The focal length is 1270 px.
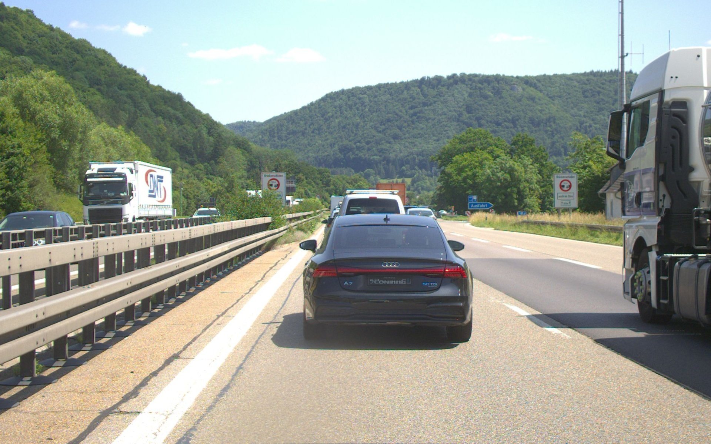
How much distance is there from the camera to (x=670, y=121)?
15.8 meters

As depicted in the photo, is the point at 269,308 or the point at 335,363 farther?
the point at 269,308

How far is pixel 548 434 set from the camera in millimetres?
8503

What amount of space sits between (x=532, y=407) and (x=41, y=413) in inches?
144

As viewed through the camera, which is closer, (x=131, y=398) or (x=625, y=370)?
(x=131, y=398)

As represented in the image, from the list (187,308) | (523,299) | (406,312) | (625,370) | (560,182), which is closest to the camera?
(625,370)

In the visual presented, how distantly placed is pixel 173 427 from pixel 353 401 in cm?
162

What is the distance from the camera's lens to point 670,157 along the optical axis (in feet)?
51.9

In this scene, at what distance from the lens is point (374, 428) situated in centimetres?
856

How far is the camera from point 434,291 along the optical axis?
13036 millimetres

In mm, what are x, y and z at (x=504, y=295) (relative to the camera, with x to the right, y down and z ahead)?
(2573, 1309, 21572)

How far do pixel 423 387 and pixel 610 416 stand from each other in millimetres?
1915

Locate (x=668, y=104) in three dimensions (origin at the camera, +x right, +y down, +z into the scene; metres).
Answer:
(3.99, -1.42, 16.01)

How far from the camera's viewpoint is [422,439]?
8265mm

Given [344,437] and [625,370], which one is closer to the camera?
[344,437]

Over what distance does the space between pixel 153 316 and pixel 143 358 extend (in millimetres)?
4667

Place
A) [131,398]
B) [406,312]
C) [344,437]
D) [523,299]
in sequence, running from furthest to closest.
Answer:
1. [523,299]
2. [406,312]
3. [131,398]
4. [344,437]

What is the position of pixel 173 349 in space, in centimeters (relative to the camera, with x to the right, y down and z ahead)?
(-188, 137, 1323)

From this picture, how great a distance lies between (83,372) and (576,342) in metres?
5.70

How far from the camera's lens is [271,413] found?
9163mm

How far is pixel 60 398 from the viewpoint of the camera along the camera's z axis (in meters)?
9.95

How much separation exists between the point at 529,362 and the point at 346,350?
197 centimetres

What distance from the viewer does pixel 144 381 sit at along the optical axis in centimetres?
1091
